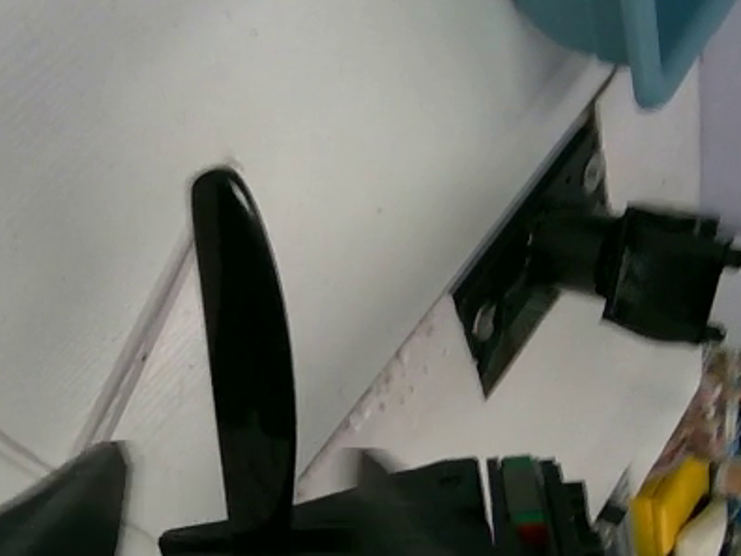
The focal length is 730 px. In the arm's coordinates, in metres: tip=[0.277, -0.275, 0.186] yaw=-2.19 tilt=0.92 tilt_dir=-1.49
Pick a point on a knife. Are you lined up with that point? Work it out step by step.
Knife: at (244, 349)
Going straight down, the gripper lands at: (241, 459)
Error right in the image ≈ -0.005 m
Error up in the image ≈ 0.026 m
Image right, in the arm's axes = (cos(yaw), sin(yaw)) = (cos(-2.19), sin(-2.19)) = (-0.580, -0.814)
Image up, in the arm's axes = (-sin(yaw), cos(yaw)) = (0.814, -0.580)
Move = error right × image right + error up × image up = -0.005 × (-0.580, -0.814) + 0.026 × (0.814, -0.580) = (0.024, -0.011) m
Target = tip + move = (0.277, -0.275) + (0.024, -0.011) = (0.301, -0.286) m
Length of the move = √(0.024² + (-0.011)²) = 0.026 m
Lined up (within 0.02 m)? 0.026 ≥ 0.02, so no
